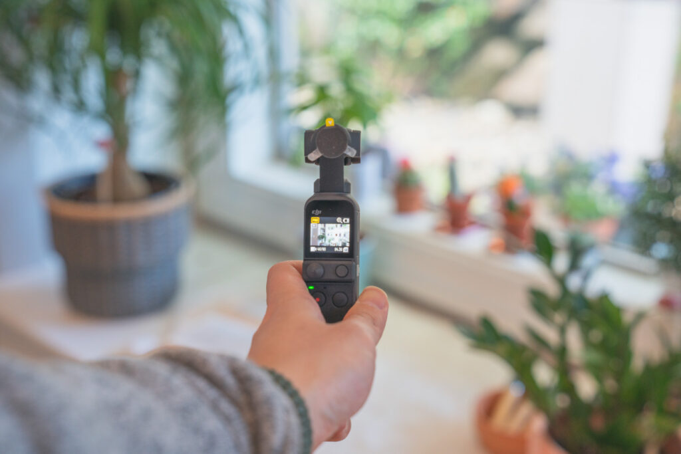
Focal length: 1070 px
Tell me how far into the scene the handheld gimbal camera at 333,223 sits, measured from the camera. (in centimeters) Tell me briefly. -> It's 56.8 cm away.
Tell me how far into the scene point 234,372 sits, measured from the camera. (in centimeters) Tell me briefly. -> It's 54.0 cm away.
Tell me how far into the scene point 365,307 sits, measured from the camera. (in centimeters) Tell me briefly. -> It's 57.3 cm away.
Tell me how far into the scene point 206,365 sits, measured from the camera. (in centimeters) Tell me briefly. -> It's 54.0 cm away.
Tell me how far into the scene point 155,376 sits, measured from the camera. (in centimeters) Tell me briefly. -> It's 53.0 cm away.
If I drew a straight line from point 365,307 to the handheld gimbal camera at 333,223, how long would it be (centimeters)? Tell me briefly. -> About 4.9 cm, straight-line.
